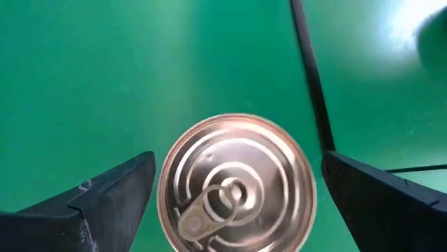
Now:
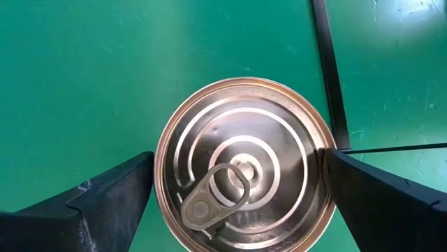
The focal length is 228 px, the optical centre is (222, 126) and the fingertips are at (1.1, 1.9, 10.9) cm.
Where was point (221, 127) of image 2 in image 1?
[214, 154]
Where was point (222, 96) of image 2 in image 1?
[216, 128]
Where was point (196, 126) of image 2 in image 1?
[193, 153]
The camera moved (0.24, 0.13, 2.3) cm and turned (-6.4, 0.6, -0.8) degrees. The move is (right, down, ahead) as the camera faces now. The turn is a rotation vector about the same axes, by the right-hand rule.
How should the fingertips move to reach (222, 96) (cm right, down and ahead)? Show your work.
Same point in image 1: (216, 128)
Lens distortion: small
Without the rotation = (216, 128) rotated by (6.4, -0.6, 0.8) degrees = (214, 102)
Disparity in x = 214 − 222 = -8 px, too small to triangulate
Estimated depth ≈ 10.9 cm
Right of the camera = (x − centre x) × depth ÷ focal length = (222 − 222) × 10.9 ÷ 228 = 0.0 cm
Down from the camera = (y − centre y) × depth ÷ focal length = (96 − 126) × 10.9 ÷ 228 = -1.4 cm
Offset = (right, down, depth) − fingertips = (0.0, -1.4, 10.9) − (1.1, 1.9, 10.9) = (-1.1, -3.3, 0.0) cm
Between the fingers? no
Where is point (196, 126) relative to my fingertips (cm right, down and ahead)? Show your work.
Same point in image 1: (193, 153)
Lens distortion: small
Without the rotation = (193, 153) rotated by (6.4, -0.6, 0.8) degrees = (191, 127)
Disparity in x = 191 − 196 = -5 px, too small to triangulate
Estimated depth ≈ 10.8 cm
Right of the camera = (x − centre x) × depth ÷ focal length = (196 − 222) × 10.8 ÷ 228 = -1.2 cm
Down from the camera = (y − centre y) × depth ÷ focal length = (126 − 126) × 10.8 ÷ 228 = 0.0 cm
Offset = (right, down, depth) − fingertips = (-1.2, 0.0, 10.8) − (1.1, 1.9, 10.9) = (-2.3, -1.9, -0.1) cm
Between the fingers? maybe
